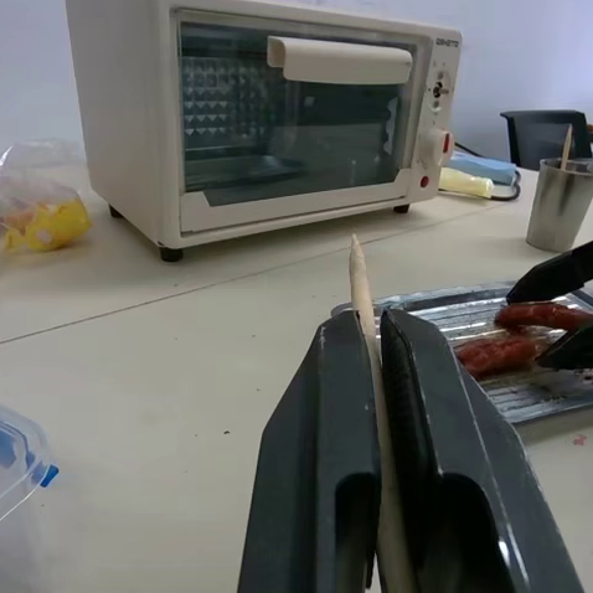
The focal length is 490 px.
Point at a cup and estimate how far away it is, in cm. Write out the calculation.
Position in the image: (563, 195)
Opposite edges: (535, 198), (587, 209)
Apparent size = sqrt((587 - 535)^2 + (209 - 198)^2) = 53 px
Physical size ≈ 5.2 cm
Distance from the camera = focal length * physical size / apparent size = 490 * 5.2 / 53 = 48.1 cm
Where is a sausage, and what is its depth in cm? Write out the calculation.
Position in the image: (486, 357)
Opposite edges: (493, 339), (502, 373)
Apparent size = sqrt((502 - 493)^2 + (373 - 339)^2) = 35 px
Physical size ≈ 2.1 cm
Distance from the camera = focal length * physical size / apparent size = 490 * 2.1 / 35 = 29.4 cm
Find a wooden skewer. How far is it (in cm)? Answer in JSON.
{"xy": [392, 546], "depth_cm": 6.5}
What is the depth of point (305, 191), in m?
0.447
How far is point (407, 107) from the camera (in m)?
0.487
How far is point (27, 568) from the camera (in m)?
0.161
